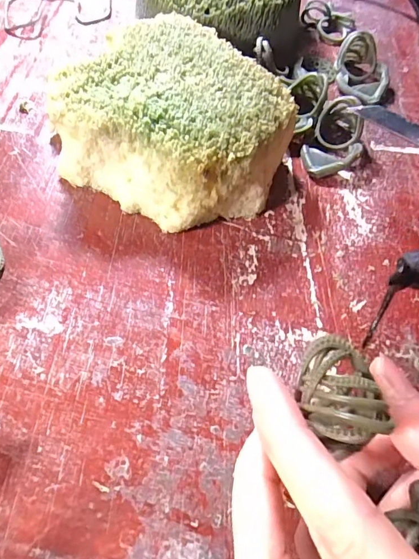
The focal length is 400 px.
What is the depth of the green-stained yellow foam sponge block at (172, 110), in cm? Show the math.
Edges: (46, 112), (296, 112)
True span ≈ 12.8 cm
Apparent span = 296 - 46 = 250 px
Depth = focal length × true span / apparent span = 400 × 12.8 / 250 = 20.5 cm
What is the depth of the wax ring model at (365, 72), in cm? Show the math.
Edges: (363, 30), (363, 104)
True span ≈ 4.5 cm
Apparent span = 104 - 30 = 74 px
Depth = focal length × true span / apparent span = 400 × 4.5 / 74 = 24.3 cm
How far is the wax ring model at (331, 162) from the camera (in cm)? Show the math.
Edges: (300, 155), (364, 152)
True span ≈ 3.4 cm
Apparent span = √((364 - 300)² + (155 - 152)²) = 64 px
Depth = focal length × true span / apparent span = 400 × 3.4 / 64 = 21.2 cm
